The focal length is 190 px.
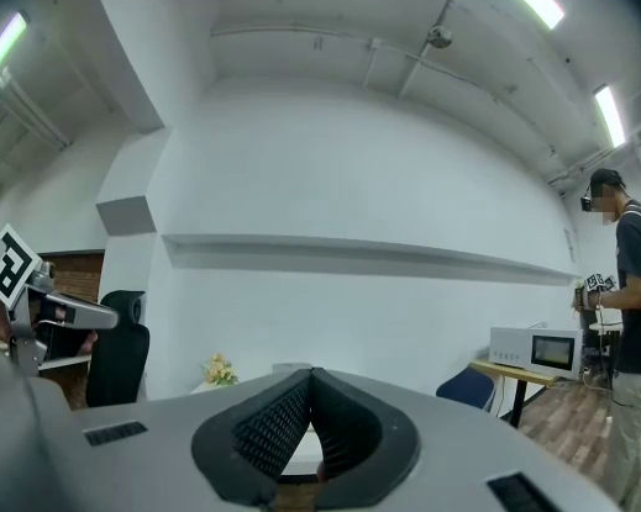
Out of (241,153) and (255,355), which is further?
(241,153)

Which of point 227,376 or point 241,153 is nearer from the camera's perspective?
point 227,376

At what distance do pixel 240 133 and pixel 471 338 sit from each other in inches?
82.03

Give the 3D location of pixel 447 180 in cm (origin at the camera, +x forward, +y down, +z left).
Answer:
(120.0, -56.6, -92.3)

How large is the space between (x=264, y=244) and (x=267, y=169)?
0.423 metres

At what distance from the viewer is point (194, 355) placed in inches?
31.27

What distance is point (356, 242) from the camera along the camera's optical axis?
0.979 metres

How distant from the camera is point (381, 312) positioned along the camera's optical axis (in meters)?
1.011

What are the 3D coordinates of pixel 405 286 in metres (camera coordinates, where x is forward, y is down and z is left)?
(1.076, 0.180, -0.521)

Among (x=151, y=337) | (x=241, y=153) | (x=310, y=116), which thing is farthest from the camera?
(x=310, y=116)

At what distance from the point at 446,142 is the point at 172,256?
2221 mm

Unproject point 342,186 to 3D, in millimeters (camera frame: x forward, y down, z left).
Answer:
(1019, -385, -124)

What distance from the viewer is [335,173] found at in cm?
104.0

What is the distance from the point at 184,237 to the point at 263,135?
0.783 meters

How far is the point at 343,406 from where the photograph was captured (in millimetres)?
69

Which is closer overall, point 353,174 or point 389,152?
point 353,174

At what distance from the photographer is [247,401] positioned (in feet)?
0.206

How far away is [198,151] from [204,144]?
5.9 cm

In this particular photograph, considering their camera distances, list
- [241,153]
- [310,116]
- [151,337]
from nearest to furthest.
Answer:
[151,337], [241,153], [310,116]

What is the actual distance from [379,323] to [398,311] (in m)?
0.140

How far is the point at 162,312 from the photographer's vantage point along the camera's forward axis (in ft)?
2.536

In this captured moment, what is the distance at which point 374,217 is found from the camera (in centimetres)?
99.0

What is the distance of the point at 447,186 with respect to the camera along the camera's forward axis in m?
1.178
